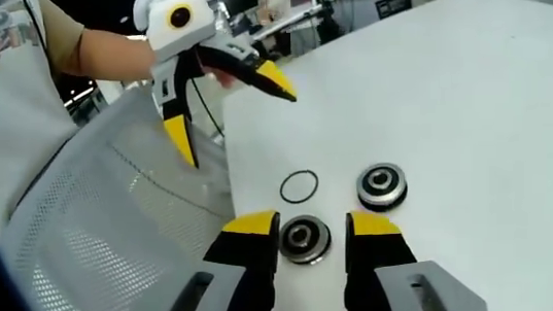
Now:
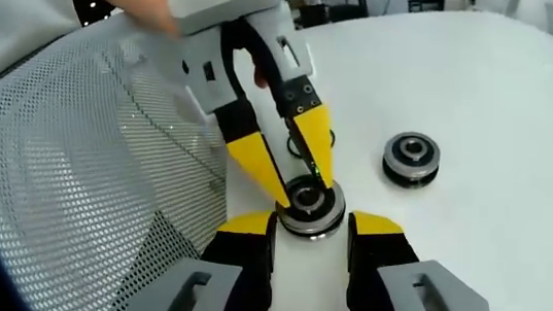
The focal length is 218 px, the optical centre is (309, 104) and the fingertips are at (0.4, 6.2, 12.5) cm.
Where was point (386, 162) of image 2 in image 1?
[360, 196]
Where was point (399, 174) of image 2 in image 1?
[372, 204]
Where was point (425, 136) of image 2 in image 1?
[391, 164]
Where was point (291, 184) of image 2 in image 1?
[285, 226]
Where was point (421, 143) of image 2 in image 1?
[386, 173]
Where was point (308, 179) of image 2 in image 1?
[299, 220]
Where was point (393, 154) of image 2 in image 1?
[364, 189]
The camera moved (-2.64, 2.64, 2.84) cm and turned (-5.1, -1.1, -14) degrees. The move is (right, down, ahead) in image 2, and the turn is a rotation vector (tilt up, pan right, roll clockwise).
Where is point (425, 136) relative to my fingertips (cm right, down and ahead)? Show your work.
Match in image 1: (391, 164)
Lens distortion: too large to triangulate
Estimated depth ≈ 14.8 cm
Right of the camera ≈ 8.8 cm
Down from the camera ≈ 2.4 cm
Offset = (right, down, depth) − fingertips = (8.8, 2.4, 14.8) − (0.4, 6.2, 12.5) = (8.4, -3.8, 2.3) cm
Would closing now pinch that exact spot? no
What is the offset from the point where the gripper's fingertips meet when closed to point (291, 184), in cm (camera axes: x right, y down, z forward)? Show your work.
Match in image 1: (285, 226)
Lens distortion: too large to triangulate
Estimated depth ≈ 13.2 cm
Right of the camera ≈ -1.1 cm
Down from the camera ≈ 5.1 cm
Offset = (right, down, depth) − fingertips = (-1.1, 5.1, 13.2) − (0.4, 6.2, 12.5) = (-1.5, -1.1, 0.7) cm
Would closing now pinch that exact spot? maybe
